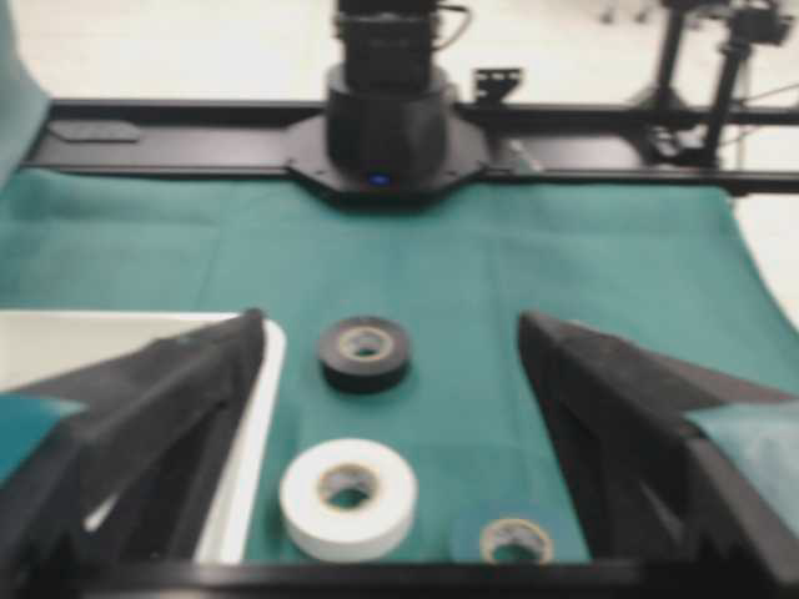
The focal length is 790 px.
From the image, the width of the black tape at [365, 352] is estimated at 6 centimetres.
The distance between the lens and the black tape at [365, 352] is 58 centimetres.
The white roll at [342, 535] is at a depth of 43 centimetres.
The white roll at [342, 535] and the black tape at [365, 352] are 17 centimetres apart.
